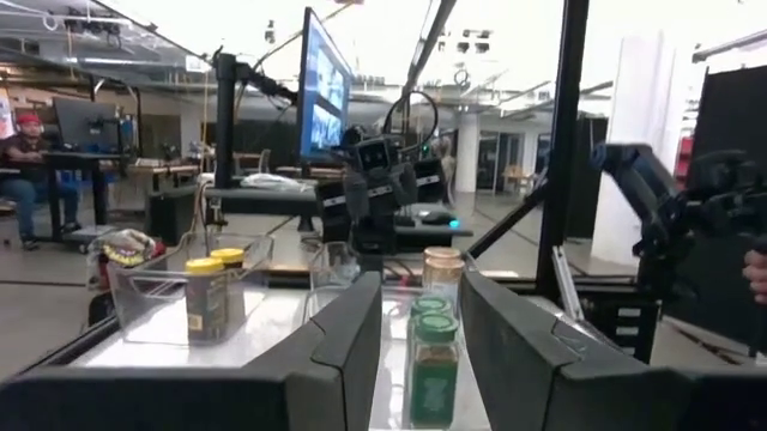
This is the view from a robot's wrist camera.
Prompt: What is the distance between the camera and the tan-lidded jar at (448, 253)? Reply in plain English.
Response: Approximately 62.3 cm.

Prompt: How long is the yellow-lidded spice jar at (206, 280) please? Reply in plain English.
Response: 11.7 cm, roughly.

